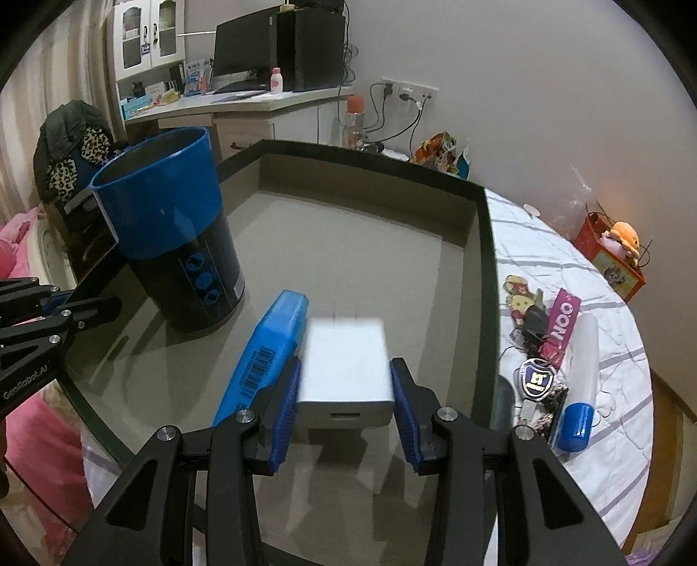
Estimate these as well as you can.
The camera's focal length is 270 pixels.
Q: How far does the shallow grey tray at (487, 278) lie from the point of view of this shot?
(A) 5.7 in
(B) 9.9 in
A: A
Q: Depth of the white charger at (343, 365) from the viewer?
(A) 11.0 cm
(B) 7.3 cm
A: A
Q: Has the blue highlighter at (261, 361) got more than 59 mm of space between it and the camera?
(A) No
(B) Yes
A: B
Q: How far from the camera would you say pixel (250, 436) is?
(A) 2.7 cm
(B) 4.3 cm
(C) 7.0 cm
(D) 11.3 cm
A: C
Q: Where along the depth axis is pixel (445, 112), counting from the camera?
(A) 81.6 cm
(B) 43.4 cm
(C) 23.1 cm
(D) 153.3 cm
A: A
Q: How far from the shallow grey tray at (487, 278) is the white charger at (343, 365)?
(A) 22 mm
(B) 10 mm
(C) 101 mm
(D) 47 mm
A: C
